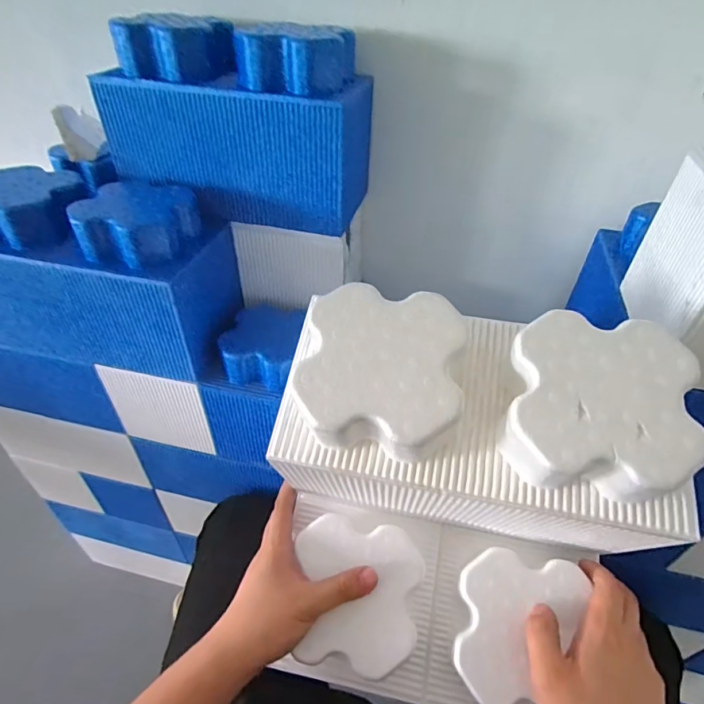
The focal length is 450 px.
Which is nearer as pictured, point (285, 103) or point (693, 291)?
point (693, 291)

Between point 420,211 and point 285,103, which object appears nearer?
point 285,103

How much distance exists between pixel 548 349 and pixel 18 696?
1.69m

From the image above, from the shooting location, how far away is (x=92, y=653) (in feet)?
4.29

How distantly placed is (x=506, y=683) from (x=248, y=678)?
0.664 ft

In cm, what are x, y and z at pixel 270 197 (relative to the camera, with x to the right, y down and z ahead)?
(-10.0, -19.0, 56.9)

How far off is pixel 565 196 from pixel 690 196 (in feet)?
0.85

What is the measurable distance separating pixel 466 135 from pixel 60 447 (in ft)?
2.77

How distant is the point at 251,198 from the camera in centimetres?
57.9

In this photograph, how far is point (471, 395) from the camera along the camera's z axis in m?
0.35

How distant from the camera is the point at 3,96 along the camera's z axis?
4.207 feet

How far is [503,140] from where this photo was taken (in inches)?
24.47

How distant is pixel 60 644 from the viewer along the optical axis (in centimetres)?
128.2

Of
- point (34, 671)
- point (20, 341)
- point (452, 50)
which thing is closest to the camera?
point (452, 50)

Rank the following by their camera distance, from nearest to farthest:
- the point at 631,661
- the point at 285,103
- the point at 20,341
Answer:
the point at 631,661 < the point at 285,103 < the point at 20,341

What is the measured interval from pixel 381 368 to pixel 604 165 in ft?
1.58

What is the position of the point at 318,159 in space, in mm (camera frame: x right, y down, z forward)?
(-38, -218, 524)

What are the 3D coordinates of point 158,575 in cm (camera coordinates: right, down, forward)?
(-50.4, 58.3, 117.9)

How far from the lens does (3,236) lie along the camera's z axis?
54.2cm

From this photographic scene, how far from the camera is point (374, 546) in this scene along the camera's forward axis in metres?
0.40

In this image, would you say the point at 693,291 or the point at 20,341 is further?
the point at 20,341

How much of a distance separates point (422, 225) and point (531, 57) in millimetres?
249

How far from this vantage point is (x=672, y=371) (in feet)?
0.98
